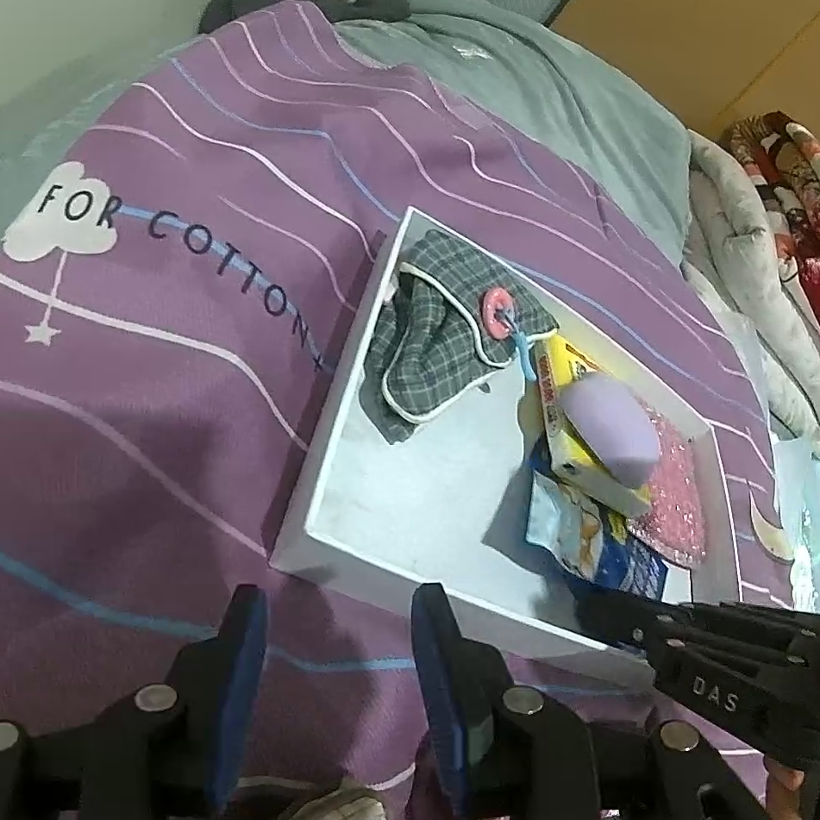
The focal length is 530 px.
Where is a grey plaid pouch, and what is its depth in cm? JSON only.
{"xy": [427, 330], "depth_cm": 21.9}
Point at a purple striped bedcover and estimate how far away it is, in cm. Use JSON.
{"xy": [84, 460], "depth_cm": 13.1}
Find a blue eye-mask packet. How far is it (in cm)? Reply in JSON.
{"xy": [625, 572], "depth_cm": 24.2}
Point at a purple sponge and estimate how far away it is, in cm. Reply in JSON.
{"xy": [612, 425], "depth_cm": 24.3}
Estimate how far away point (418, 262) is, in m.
0.226
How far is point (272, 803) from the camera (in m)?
0.132
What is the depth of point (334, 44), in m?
0.327
